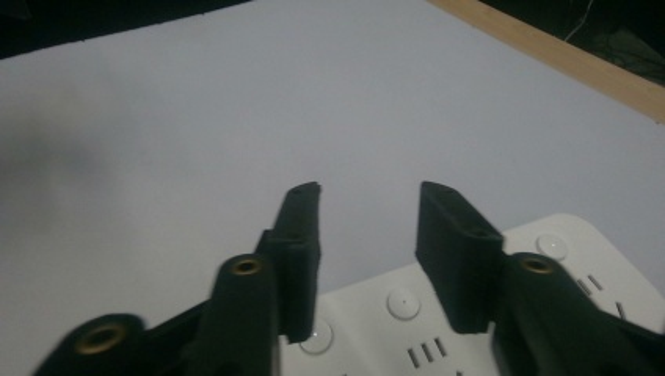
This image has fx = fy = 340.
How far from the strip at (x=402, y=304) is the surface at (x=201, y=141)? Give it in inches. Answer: 7.8 in
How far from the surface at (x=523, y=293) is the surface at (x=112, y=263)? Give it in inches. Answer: 8.6 in
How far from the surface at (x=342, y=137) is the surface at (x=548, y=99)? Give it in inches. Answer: 7.6 in
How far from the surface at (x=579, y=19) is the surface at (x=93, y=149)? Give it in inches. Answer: 79.1 in
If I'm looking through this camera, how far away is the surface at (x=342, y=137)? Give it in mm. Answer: 273 mm
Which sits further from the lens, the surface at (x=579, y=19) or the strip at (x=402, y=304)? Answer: The surface at (x=579, y=19)
